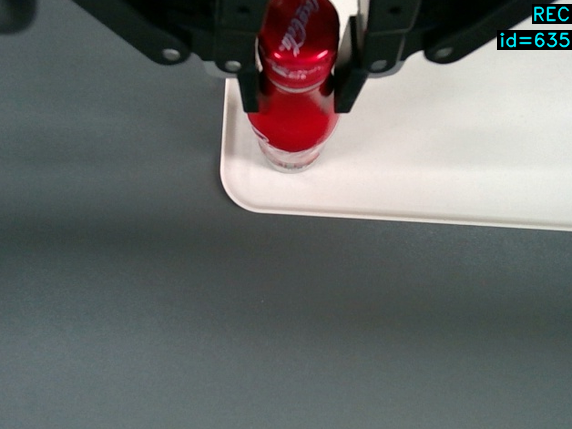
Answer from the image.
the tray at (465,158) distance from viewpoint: 29.8 centimeters
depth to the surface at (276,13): 10.9 centimeters
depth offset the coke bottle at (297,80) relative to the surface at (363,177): -18.1 centimeters
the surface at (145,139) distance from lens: 29.3 centimeters
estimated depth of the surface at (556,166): 30.1 centimeters
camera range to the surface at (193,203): 29.6 centimeters
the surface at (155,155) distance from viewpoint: 29.3 centimeters
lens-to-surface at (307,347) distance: 30.2 centimeters
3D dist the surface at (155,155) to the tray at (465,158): 26.3 centimeters
